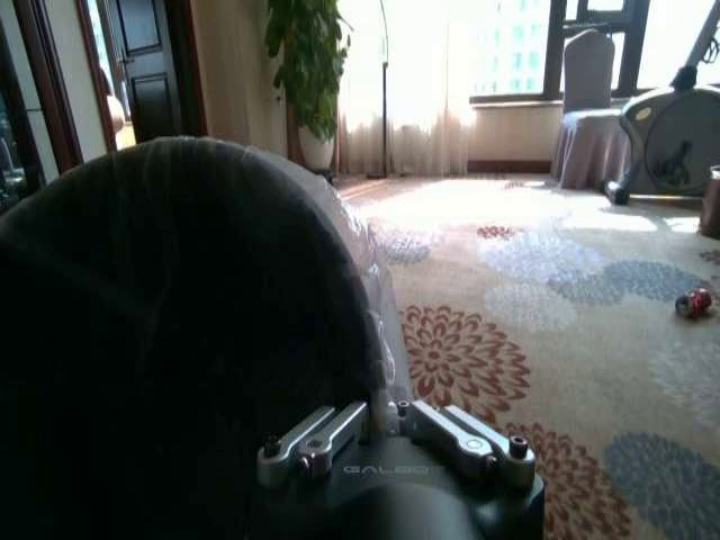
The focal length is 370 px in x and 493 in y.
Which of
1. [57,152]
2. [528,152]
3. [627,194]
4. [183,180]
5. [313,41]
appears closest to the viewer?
[183,180]

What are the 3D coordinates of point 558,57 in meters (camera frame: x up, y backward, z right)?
(1.507, -3.315, 1.798)

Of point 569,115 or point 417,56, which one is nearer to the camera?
point 569,115

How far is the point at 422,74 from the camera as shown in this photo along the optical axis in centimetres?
349.8

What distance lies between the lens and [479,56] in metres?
3.523

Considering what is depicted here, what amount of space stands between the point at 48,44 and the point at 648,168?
3.477 m

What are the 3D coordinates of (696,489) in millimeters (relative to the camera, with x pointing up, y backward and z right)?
(-333, -760, 702)

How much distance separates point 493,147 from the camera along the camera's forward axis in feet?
11.649

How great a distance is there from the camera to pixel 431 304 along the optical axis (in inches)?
58.16

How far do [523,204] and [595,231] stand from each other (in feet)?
2.005

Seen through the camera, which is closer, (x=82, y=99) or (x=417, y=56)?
(x=82, y=99)

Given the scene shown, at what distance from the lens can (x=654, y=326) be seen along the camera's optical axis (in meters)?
1.258

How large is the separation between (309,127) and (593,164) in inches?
90.74

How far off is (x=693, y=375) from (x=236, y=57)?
3.246 m

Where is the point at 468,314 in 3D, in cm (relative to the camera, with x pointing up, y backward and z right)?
(-10.6, -139.4, 40.6)

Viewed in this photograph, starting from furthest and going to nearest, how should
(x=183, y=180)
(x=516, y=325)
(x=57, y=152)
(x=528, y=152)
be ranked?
(x=528, y=152), (x=57, y=152), (x=516, y=325), (x=183, y=180)

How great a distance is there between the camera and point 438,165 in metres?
3.642

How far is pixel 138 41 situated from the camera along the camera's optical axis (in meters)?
3.197

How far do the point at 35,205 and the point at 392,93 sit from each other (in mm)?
3725

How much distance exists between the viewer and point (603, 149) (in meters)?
2.787

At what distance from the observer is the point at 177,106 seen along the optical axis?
319.6cm

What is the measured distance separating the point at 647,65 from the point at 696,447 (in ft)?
10.784
